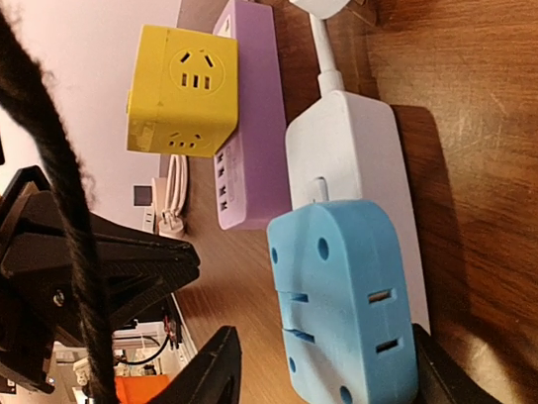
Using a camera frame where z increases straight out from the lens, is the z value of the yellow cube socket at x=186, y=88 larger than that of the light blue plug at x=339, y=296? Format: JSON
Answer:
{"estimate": "yes"}
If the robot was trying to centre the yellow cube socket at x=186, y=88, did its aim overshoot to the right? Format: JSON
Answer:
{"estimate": "yes"}
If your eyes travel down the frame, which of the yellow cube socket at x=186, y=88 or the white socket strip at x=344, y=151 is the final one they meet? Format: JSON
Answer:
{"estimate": "the white socket strip"}
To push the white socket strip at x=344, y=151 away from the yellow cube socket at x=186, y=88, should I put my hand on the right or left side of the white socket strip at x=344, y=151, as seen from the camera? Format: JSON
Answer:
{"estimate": "left"}
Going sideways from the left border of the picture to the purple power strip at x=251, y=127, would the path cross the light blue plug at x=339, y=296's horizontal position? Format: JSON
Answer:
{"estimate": "no"}
